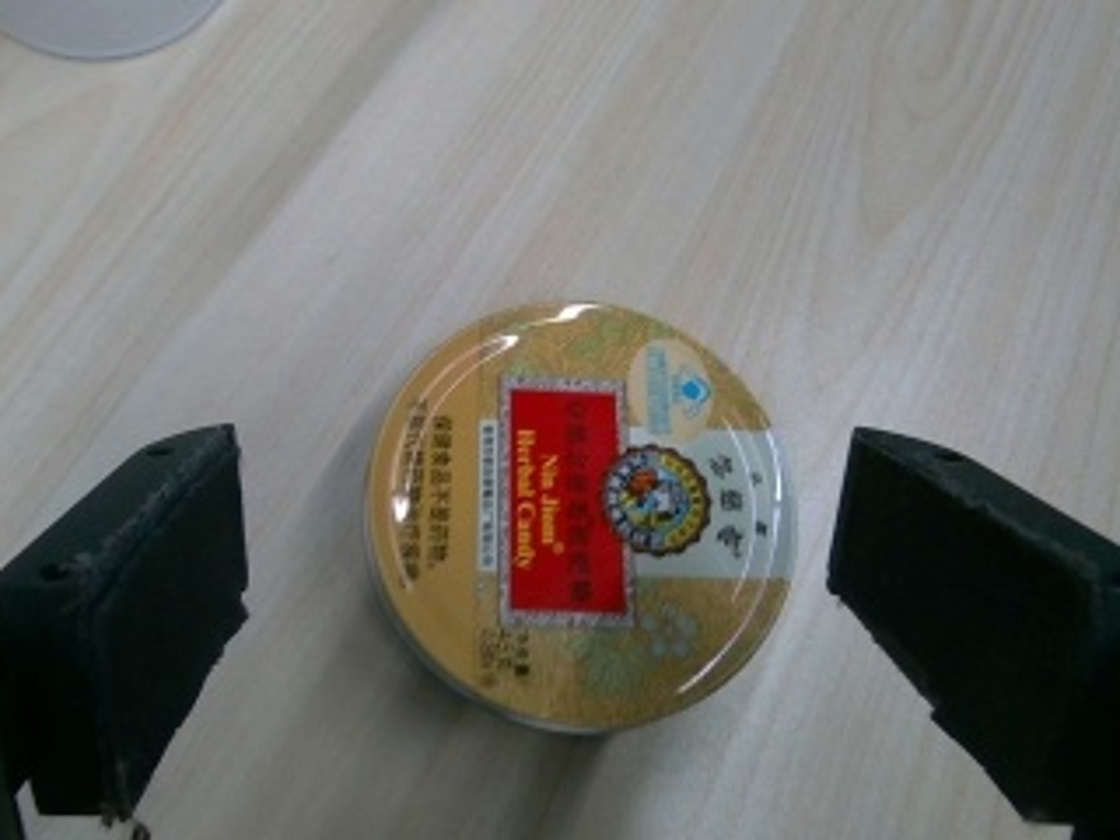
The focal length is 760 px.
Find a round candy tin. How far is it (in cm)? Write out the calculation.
Position in the image: (582, 491)
Opposite edges: (369, 518), (792, 518)
Size in the image = 792 - 369 = 423 px
Actual size: about 6.9 cm
Depth = focal length * actual size / size in the image = 760 * 6.9 / 423 = 12.4 cm
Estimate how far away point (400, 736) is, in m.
0.131
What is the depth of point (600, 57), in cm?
18.5
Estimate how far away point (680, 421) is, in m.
0.128
